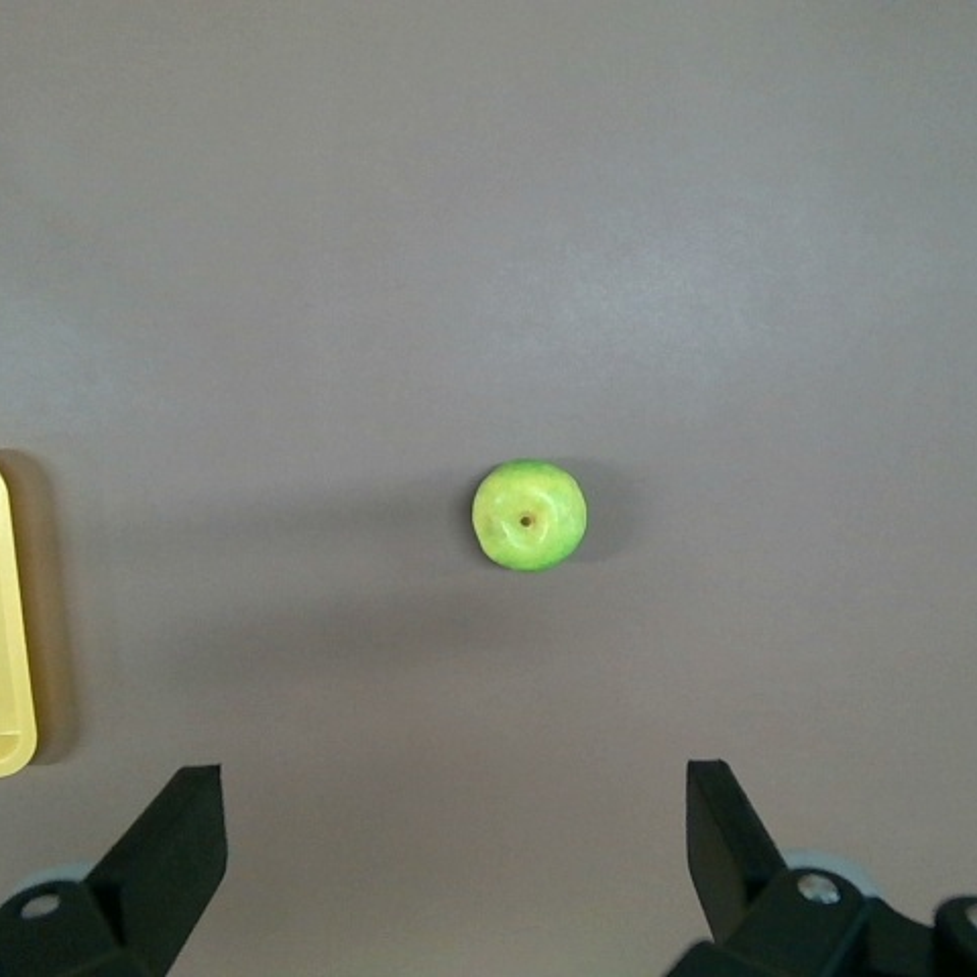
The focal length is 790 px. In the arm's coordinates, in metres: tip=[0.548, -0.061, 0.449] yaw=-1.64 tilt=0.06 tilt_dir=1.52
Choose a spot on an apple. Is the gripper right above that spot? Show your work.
Apple: at (528, 509)
Where the gripper would land: (519, 511)
Offset right in the image ≈ 0.006 m
Offset up in the image ≈ 0.001 m
Image right, in the arm's axes = (cos(yaw), sin(yaw)) = (cos(-1.64), sin(-1.64)) = (-0.069, -0.998)
Image up, in the arm's axes = (-sin(yaw), cos(yaw)) = (0.998, -0.069)
Move = offset right * image right + offset up * image up = 0.006 * (-0.069, -0.998) + 0.001 * (0.998, -0.069) = (0.001, -0.006) m
New position = tip + move = (0.548, -0.061) + (0.001, -0.006) = (0.549, -0.067) m
Distance to move = sqrt(0.001^2 + (-0.006)^2) = 0.006 m
Lined up (within 0.02 m)? 0.006 < 0.02, so yes
